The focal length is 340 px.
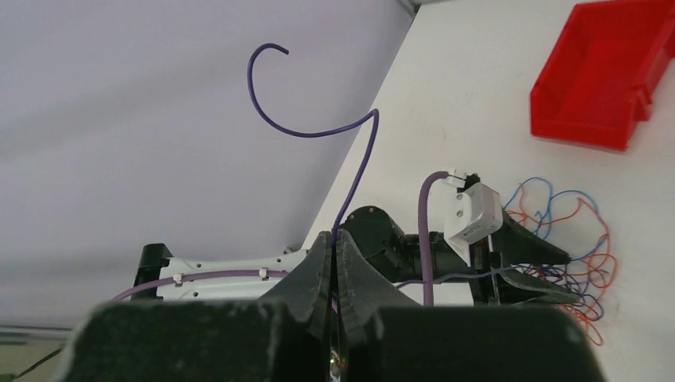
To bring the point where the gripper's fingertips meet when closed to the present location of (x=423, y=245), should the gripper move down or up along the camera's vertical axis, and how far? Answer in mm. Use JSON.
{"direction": "down", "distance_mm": 40}

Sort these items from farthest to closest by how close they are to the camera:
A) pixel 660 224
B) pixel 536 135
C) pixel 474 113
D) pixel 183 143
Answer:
1. pixel 183 143
2. pixel 474 113
3. pixel 536 135
4. pixel 660 224

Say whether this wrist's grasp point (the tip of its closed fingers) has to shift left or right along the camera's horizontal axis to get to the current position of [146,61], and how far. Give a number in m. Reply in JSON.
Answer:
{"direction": "left", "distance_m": 0.358}

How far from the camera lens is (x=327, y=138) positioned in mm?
892

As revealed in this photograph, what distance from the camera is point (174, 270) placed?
0.373 metres

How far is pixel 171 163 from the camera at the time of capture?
729 mm

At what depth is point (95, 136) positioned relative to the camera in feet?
2.127

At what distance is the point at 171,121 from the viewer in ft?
2.308

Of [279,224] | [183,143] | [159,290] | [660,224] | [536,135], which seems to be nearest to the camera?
[159,290]

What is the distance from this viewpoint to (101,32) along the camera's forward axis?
0.600m

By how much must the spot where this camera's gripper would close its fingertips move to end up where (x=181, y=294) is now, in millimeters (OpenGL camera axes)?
(-161, -91, -208)

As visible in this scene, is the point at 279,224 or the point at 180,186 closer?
the point at 180,186

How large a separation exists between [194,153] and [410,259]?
568 mm

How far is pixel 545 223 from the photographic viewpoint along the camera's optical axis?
47.9 cm

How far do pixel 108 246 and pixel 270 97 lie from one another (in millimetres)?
473

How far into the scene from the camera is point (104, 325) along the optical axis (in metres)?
0.031

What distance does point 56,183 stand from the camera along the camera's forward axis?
0.642 metres

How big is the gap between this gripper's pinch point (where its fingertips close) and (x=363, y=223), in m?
0.200

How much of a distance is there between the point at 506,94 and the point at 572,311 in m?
0.364

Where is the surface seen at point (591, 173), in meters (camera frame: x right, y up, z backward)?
(0.347, 0.022, -0.458)

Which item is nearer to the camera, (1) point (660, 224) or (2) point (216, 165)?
(1) point (660, 224)

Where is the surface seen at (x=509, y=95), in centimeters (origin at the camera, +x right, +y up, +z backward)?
(30.2, 16.4, -58.8)

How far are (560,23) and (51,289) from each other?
3.527ft

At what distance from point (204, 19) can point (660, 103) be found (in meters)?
0.752

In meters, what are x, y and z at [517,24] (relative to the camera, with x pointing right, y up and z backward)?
(0.337, 0.307, -0.626)

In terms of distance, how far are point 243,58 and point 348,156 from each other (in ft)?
1.087
